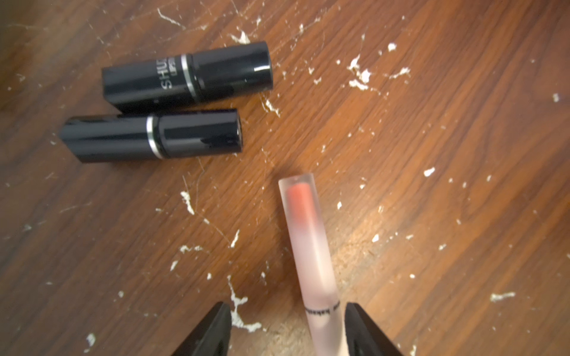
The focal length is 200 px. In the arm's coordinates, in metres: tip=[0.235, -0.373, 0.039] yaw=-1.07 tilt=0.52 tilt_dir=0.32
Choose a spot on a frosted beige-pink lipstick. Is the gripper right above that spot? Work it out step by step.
Frosted beige-pink lipstick: at (311, 256)
Going straight down, the gripper lands at: (282, 290)
Gap right in the picture ≈ 0.014 m
Gap up in the picture ≈ 0.021 m
Picture right, in the arm's axes = (cos(yaw), sin(yaw)) = (cos(-1.07), sin(-1.07)) = (0.480, -0.877)
Picture up, in the arm's axes = (-sin(yaw), cos(yaw)) = (0.877, 0.480)
Move = gap right × picture right + gap up × picture up = 0.014 × (0.480, -0.877) + 0.021 × (0.877, 0.480) = (0.025, -0.002) m
Goal = tip + move = (0.235, -0.373) + (0.025, -0.002) = (0.260, -0.375) m
Distance to move = √(0.025² + (-0.002)²) = 0.025 m
Lined up (within 0.02 m)? 0.025 ≥ 0.02, so no
